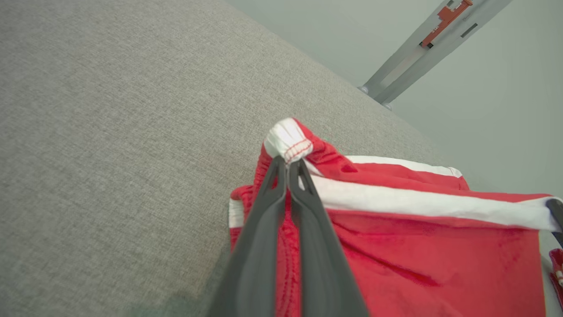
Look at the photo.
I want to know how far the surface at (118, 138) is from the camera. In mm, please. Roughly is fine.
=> 135 mm
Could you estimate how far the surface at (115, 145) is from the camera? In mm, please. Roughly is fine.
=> 132 mm
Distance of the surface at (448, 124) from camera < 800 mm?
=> yes
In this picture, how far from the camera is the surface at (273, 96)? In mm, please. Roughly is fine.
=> 212 mm
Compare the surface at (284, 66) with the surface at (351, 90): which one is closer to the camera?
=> the surface at (284, 66)
